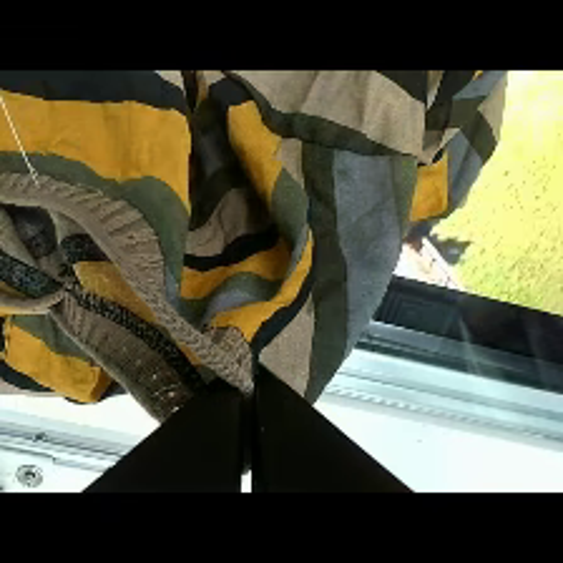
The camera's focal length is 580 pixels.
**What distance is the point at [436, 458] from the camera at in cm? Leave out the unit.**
45.3

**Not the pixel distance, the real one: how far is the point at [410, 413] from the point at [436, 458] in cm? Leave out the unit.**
4.7

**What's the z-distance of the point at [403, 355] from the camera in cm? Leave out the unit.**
42.1

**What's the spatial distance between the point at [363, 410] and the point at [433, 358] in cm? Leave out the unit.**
6.5

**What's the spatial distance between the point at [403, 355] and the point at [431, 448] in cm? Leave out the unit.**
8.5

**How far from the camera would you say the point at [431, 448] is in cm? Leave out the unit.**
45.0

